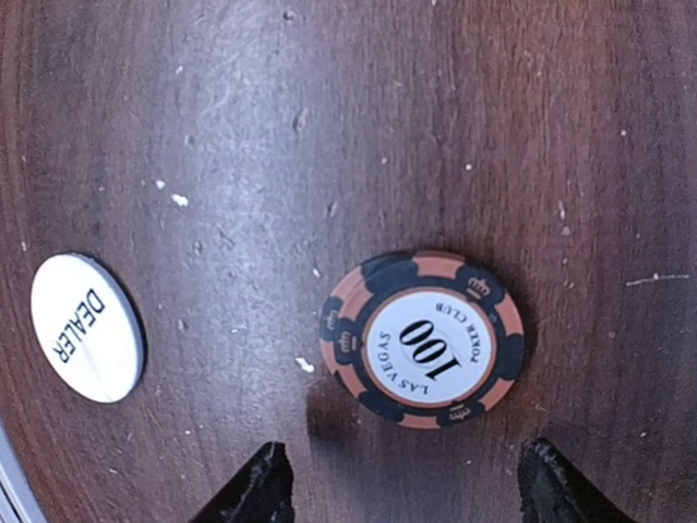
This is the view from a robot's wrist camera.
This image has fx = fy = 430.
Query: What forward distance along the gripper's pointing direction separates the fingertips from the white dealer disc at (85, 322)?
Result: 0.7 in
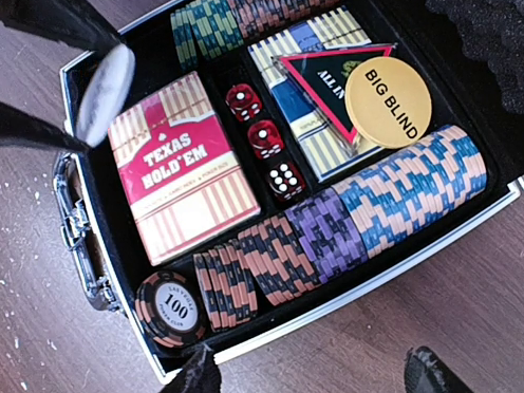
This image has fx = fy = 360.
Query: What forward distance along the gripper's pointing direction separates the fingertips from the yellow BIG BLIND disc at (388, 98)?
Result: 4.3 in
